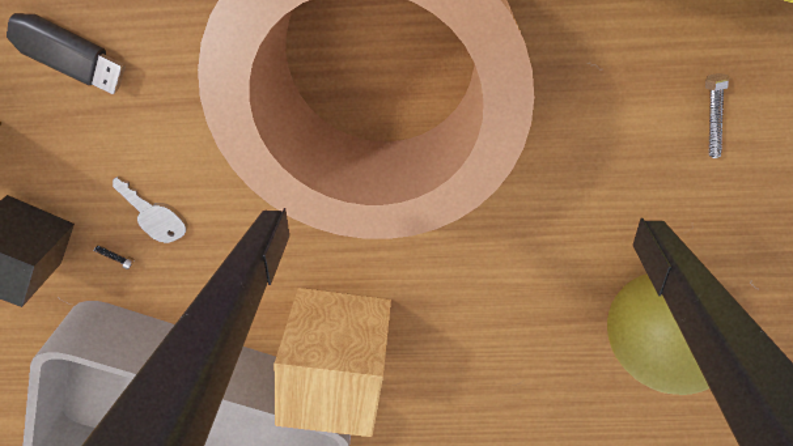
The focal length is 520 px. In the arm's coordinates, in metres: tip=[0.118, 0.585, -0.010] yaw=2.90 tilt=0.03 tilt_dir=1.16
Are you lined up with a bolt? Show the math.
Bolt: pixel (716, 111)
Where the gripper would land: (453, 101)
Offset right in the image ≈ 0.107 m
Offset up in the image ≈ 0.001 m
Image right, in the arm's axes = (cos(yaw), sin(yaw)) = (cos(2.90), sin(2.90)) = (-0.971, 0.239)
Image up, in the arm's axes = (-sin(yaw), cos(yaw)) = (-0.239, -0.971)
Move = offset right × image right + offset up × image up = 0.107 × (-0.971, 0.239) + 0.001 × (-0.239, -0.971) = (-0.104, 0.025) m
Goal = tip + move = (0.118, 0.585) + (-0.104, 0.025) = (0.014, 0.610) m
Distance to move = √((-0.104)² + 0.025²) = 0.107 m
Lined up (within 0.02 m)? 0.107 ≥ 0.02, so no
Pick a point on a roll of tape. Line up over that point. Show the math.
Roll of tape: pixel (329, 157)
Where the gripper would land: (453, 101)
Offset right in the image ≈ -0.050 m
Offset up in the image ≈ -0.015 m
Image right, in the arm's axes = (cos(yaw), sin(yaw)) = (cos(2.90), sin(2.90)) = (-0.971, 0.239)
Image up, in the arm's axes = (-sin(yaw), cos(yaw)) = (-0.239, -0.971)
Move = offset right × image right + offset up × image up = -0.050 × (-0.971, 0.239) + (-0.015) × (-0.239, -0.971) = (0.052, 0.003) m
Goal = tip + move = (0.118, 0.585) + (0.052, 0.003) = (0.170, 0.588) m
Distance to move = √(0.052² + 0.003²) = 0.052 m
Lined up to begin with (within 0.02 m)? 0.052 ≥ 0.02, so no
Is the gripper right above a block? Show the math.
Block: pixel (331, 362)
Where the gripper would land: (453, 101)
Offset right in the image ≈ -0.052 m
Offset up in the image ≈ -0.115 m
Image right, in the arm's axes = (cos(yaw), sin(yaw)) = (cos(2.90), sin(2.90)) = (-0.971, 0.239)
Image up, in the arm's axes = (-sin(yaw), cos(yaw)) = (-0.239, -0.971)
Move = offset right × image right + offset up × image up = -0.052 × (-0.971, 0.239) + (-0.115) × (-0.239, -0.971) = (0.078, 0.099) m
Goal = tip + move = (0.118, 0.585) + (0.078, 0.099) = (0.196, 0.684) m
Distance to move = √(0.078² + 0.099²) = 0.126 m
Lined up (within 0.02 m)? 0.126 ≥ 0.02, so no
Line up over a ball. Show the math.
Ball: pixel (652, 340)
Where the gripper would land: (453, 101)
Offset right in the image ≈ 0.091 m
Offset up in the image ≈ -0.091 m
Image right, in the arm's axes = (cos(yaw), sin(yaw)) = (cos(2.90), sin(2.90)) = (-0.971, 0.239)
Image up, in the arm's axes = (-sin(yaw), cos(yaw)) = (-0.239, -0.971)
Move = offset right × image right + offset up × image up = 0.091 × (-0.971, 0.239) + (-0.091) × (-0.239, -0.971) = (-0.067, 0.110) m
Goal = tip + move = (0.118, 0.585) + (-0.067, 0.110) = (0.051, 0.695) m
Distance to move = √((-0.067)² + 0.110²) = 0.129 m
Lined up to begin with (within 0.02 m)? 0.129 ≥ 0.02, so no
